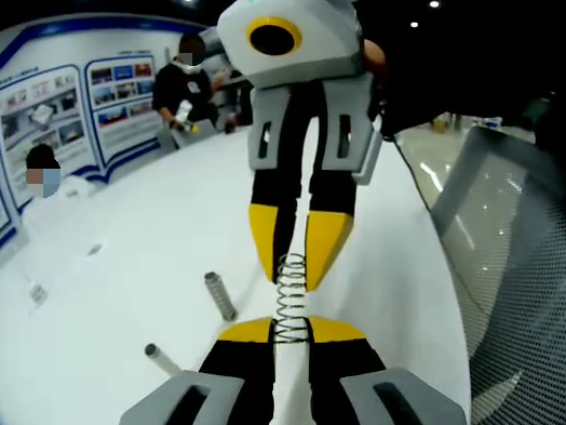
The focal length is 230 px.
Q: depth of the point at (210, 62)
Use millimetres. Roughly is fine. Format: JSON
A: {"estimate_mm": 2412}
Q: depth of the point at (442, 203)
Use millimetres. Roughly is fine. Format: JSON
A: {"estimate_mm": 284}
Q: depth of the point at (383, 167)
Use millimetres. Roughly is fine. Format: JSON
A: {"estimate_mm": 514}
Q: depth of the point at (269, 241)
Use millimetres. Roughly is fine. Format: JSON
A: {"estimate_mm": 132}
